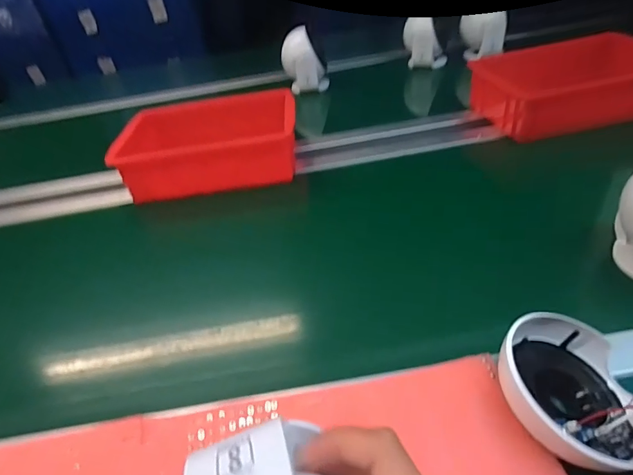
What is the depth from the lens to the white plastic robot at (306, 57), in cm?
98.6
